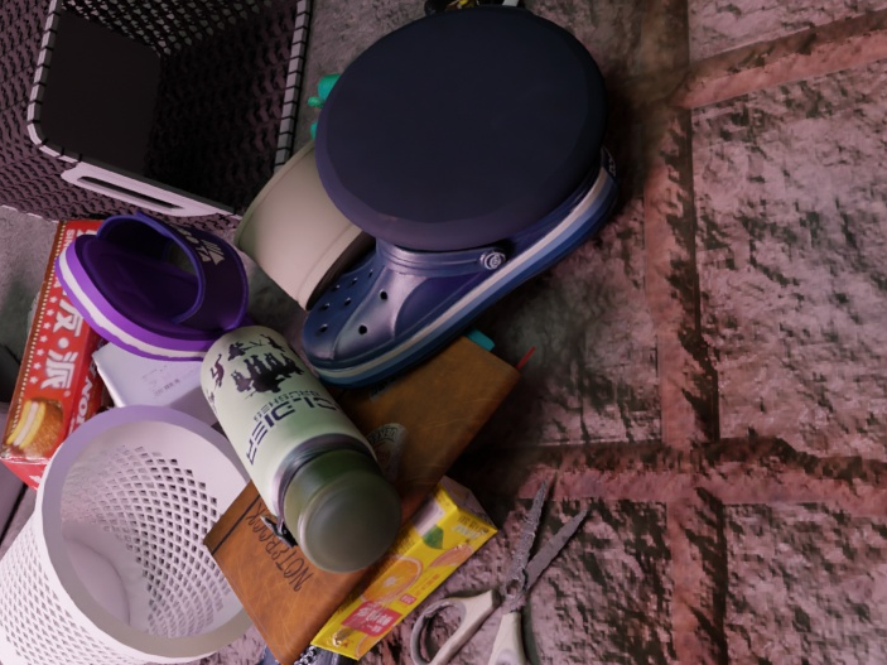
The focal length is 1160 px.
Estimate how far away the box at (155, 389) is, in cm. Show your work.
Edges: (93, 354), (217, 427)
True size parallel to the image plane ~ 12.7 cm
Size in pixels = sqrt((217 - 93)**2 + (427 - 354)**2) = 144 px
Distance from the camera = focal length * true size / size in pixels = 1160 * 12.7 / 144 = 102.3 cm
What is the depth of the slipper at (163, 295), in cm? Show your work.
Edges: (60, 284), (248, 284)
True size parallel to the image plane ~ 14.4 cm
Size in pixels = 248 - 60 = 188 px
Distance from the camera = focal length * true size / size in pixels = 1160 * 14.4 / 188 = 88.9 cm
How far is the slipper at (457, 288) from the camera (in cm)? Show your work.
Edges: (315, 370), (609, 155)
True size parallel to the image plane ~ 24.9 cm
Size in pixels = sqrt((609 - 315)**2 + (370 - 155)**2) = 364 px
Distance from the camera = focal length * true size / size in pixels = 1160 * 24.9 / 364 = 79.4 cm
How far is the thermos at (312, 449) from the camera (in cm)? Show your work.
Edges: (231, 331), (371, 566)
True size parallel to the image plane ~ 18.3 cm
Size in pixels = sqrt((371 - 231)**2 + (566 - 331)**2) = 274 px
Distance from the camera = focal length * true size / size in pixels = 1160 * 18.3 / 274 = 77.5 cm
